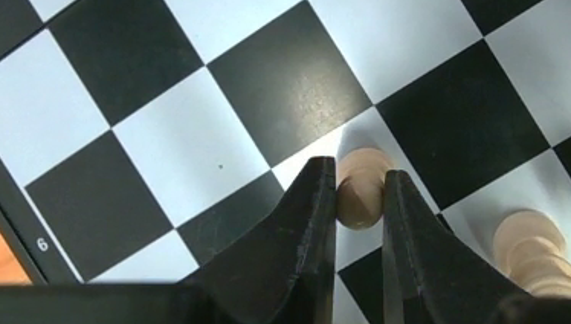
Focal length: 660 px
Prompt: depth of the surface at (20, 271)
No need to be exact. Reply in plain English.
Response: About 8 inches from the camera.

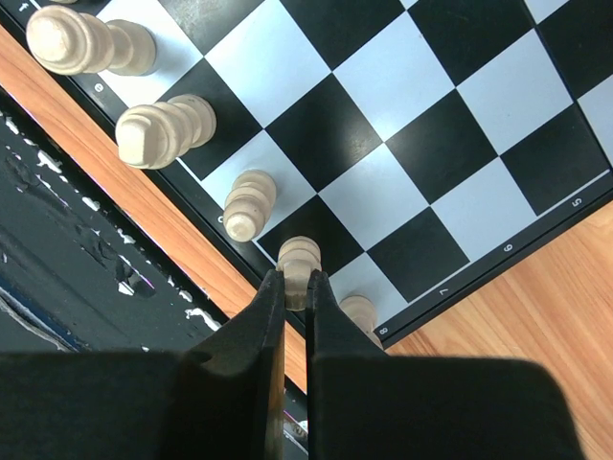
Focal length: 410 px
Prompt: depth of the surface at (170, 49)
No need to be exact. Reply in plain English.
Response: About 6 inches from the camera.

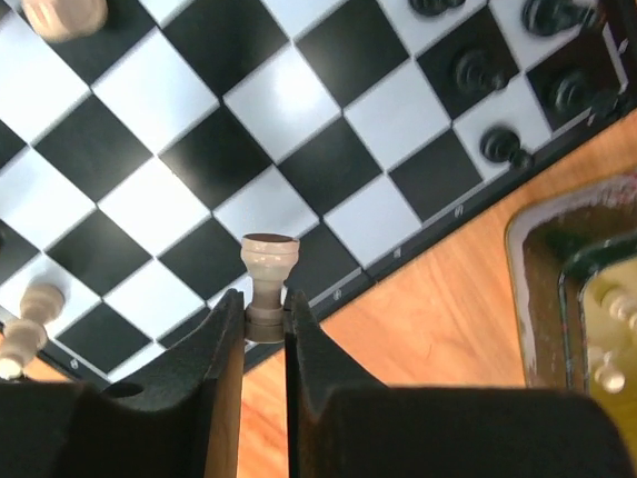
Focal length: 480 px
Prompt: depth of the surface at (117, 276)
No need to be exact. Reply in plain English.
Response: About 8 inches from the camera.

